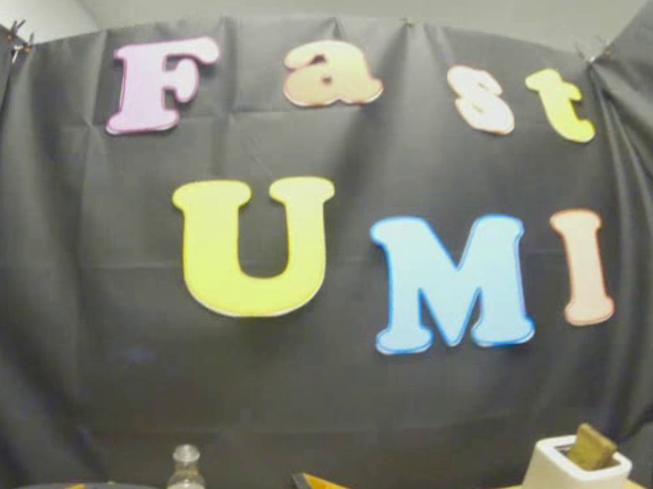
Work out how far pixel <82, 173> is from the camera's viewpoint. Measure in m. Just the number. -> 0.894
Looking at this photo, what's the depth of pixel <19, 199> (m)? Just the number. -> 0.833
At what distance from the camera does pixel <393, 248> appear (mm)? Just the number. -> 926
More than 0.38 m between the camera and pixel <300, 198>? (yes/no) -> Yes.
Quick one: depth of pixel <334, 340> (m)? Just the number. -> 0.866
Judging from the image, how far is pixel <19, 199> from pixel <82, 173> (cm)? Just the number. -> 18.4
